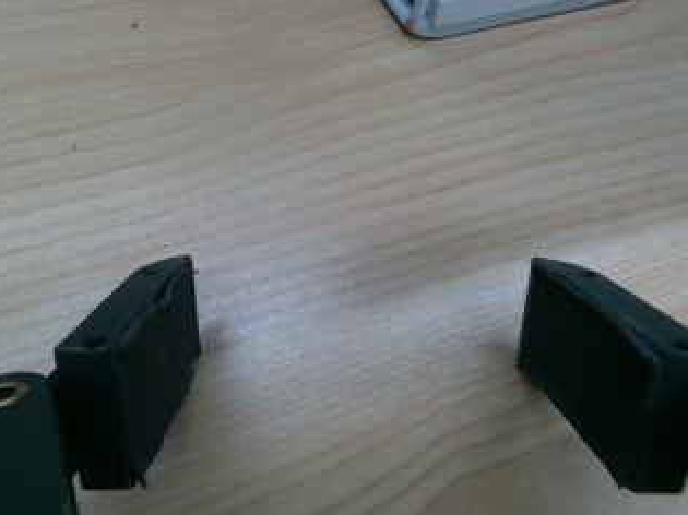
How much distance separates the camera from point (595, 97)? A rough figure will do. I'd estimate 15 cm.
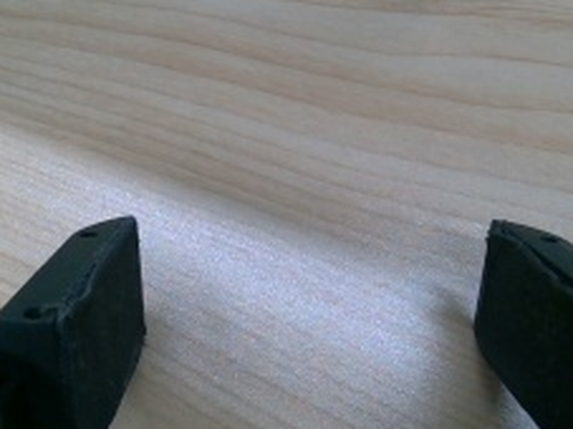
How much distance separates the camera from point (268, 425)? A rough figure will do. I'd estimate 10 cm.
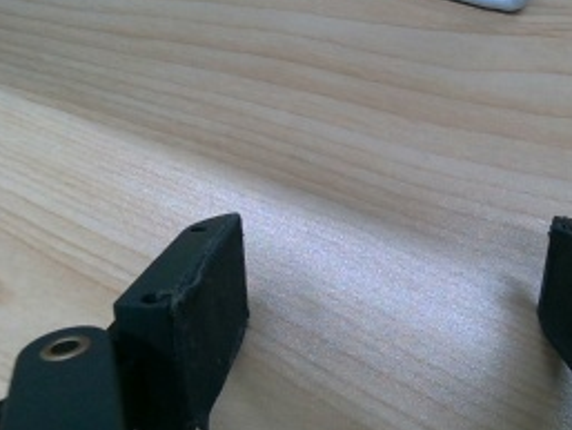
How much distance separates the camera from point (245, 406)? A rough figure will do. I'd estimate 10 cm.
